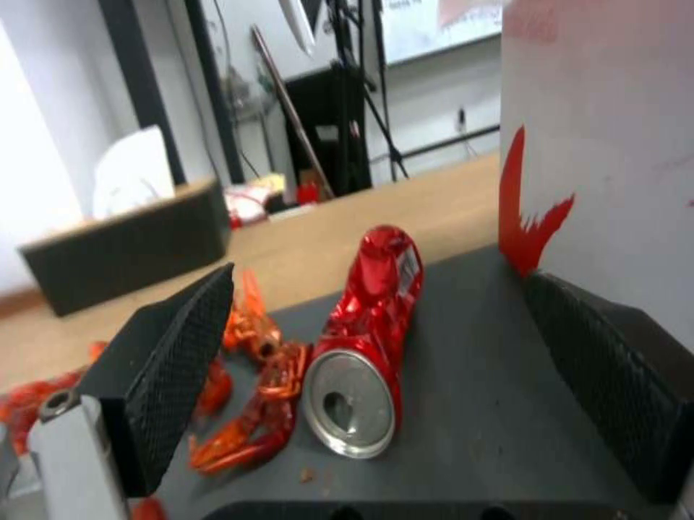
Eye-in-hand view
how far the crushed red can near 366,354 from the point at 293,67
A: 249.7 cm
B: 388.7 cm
A
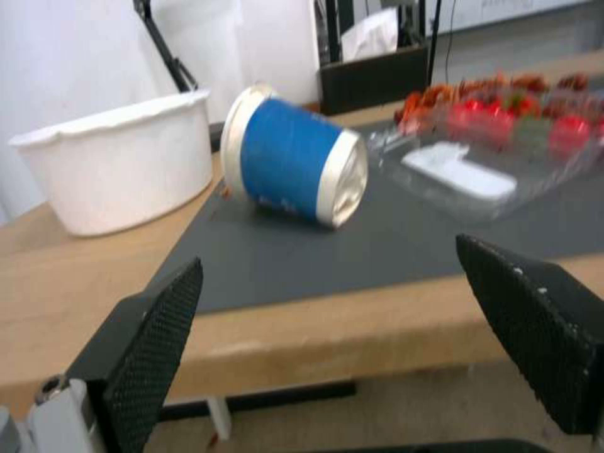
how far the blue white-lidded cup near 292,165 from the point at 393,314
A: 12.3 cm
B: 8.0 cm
A
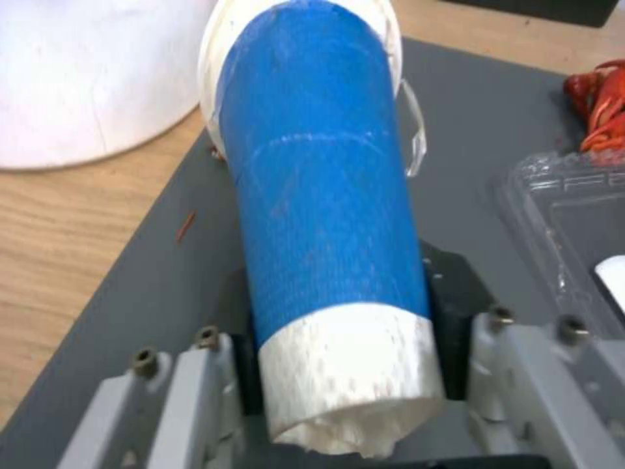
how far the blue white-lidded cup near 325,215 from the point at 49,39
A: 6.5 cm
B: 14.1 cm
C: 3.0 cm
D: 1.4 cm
B
